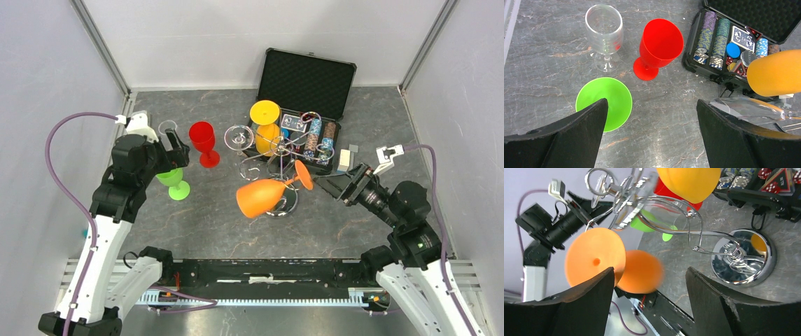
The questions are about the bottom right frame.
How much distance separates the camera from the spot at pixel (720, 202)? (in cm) approximately 47.1 cm
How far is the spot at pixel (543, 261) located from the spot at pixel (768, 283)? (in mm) approximately 564 mm
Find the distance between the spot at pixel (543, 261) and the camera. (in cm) approximately 43.0 cm
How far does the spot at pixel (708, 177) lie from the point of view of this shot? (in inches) approximately 10.0 in
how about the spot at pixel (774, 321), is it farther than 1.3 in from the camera yes
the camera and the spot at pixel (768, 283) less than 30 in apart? yes
